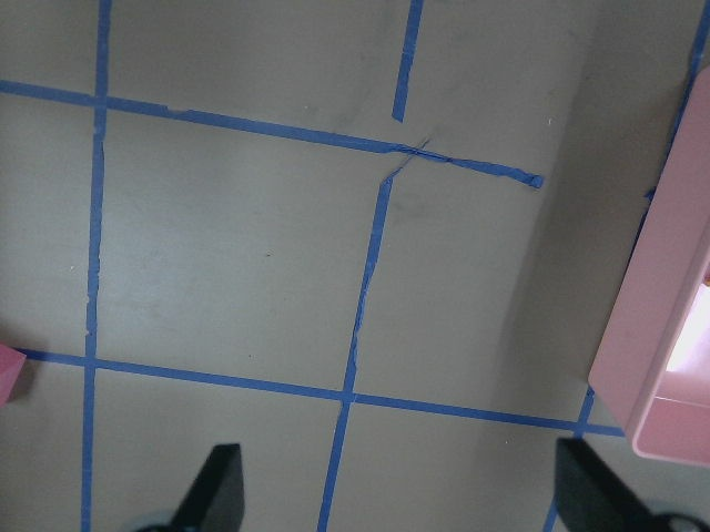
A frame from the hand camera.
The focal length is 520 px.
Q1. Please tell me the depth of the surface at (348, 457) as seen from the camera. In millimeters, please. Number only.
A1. 518

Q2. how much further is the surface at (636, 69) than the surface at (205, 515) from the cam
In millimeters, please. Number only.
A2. 314

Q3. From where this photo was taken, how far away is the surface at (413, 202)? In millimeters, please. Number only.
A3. 450

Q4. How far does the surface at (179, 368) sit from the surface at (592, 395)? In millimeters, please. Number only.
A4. 402

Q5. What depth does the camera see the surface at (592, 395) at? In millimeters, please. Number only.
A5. 507

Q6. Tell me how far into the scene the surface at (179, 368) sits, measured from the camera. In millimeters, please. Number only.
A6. 487

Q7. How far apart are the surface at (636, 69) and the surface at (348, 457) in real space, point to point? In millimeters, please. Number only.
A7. 439

